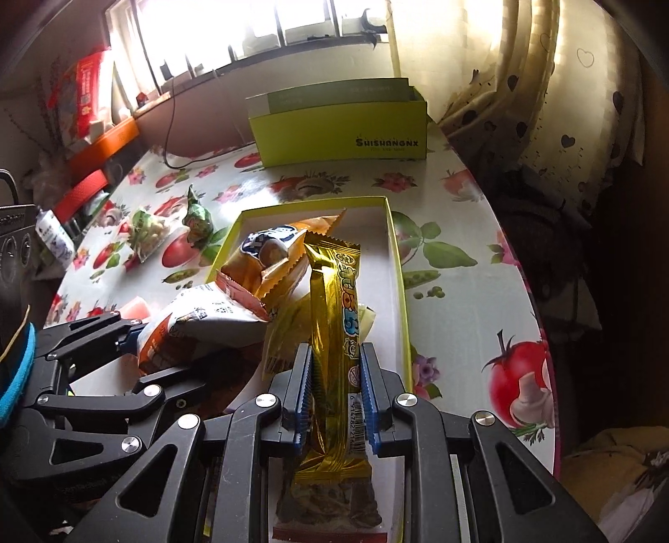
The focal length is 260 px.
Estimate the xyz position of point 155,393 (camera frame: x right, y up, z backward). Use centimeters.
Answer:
(-7.0, -4.3, -7.6)

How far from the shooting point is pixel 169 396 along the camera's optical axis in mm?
83

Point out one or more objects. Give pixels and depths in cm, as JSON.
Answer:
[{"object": "orange bun pack", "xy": [268, 259], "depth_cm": 14.9}, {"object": "shallow yellow tray", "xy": [393, 252], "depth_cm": 19.1}, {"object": "gold bar", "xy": [335, 318], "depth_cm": 11.9}]

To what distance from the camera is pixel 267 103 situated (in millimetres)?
308

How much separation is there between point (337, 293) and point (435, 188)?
0.245 metres

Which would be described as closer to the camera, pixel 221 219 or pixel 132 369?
pixel 132 369

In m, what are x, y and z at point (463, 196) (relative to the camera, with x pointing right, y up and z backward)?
(0.157, 0.106, -0.271)

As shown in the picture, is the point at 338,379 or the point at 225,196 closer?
the point at 338,379

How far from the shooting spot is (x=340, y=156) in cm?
37.1

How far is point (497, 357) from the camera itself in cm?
15.5

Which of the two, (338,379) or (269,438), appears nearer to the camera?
(269,438)

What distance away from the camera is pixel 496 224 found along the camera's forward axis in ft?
0.750

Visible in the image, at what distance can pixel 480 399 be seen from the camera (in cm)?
14.1

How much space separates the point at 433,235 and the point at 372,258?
0.232 feet

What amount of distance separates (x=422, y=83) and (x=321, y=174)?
28.8cm

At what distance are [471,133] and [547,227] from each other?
278 mm

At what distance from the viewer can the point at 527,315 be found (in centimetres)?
16.5

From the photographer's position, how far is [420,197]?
286 mm
